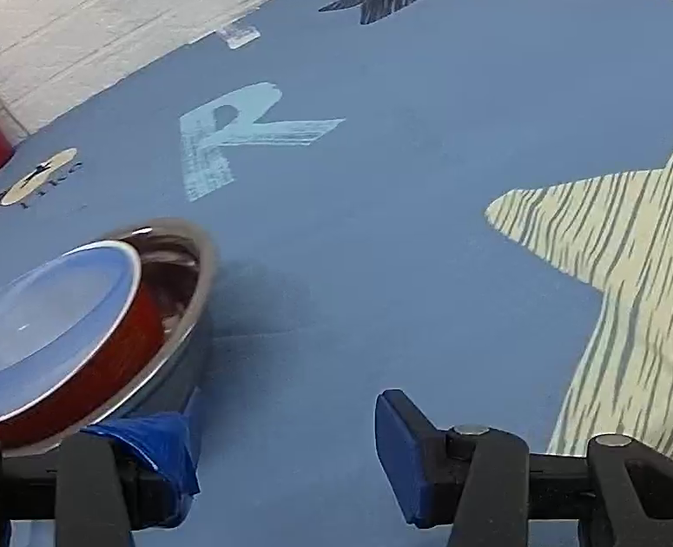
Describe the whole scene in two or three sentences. A red bowl with a blue interior sits tilted inside a larger silver bowl at the left, on a blue cloth printed with a pale striped star and a light blue letter R. Two dark gripper fingers with blue pads reach in from the bottom edge, one of them next to the bowls. A white brick-patterned surface shows in the upper left corner.
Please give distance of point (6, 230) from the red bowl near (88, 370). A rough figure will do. 43 cm
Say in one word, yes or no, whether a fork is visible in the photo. No
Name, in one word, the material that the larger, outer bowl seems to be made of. Metal
